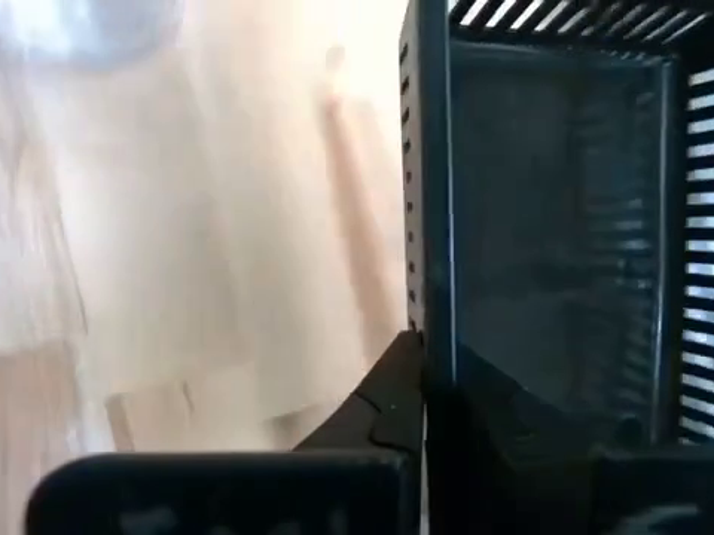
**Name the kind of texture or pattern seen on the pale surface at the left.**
Wood grain

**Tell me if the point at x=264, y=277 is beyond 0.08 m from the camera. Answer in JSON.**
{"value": true}

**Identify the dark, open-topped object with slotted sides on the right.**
It is a plastic-looking basket.

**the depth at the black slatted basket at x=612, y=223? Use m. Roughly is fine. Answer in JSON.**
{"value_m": 0.17}

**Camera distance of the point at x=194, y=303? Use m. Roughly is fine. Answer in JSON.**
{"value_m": 0.17}

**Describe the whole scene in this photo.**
A dark basket with slotted sides fills the right side of the view, above a pale wooden surface that looks blurry and brightly lit. Black parts of a gripper reach in from the bottom edge, close to the basket's rim. A blurry greyish shape is partly visible in the top left corner.

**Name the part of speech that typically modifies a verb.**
An adverb

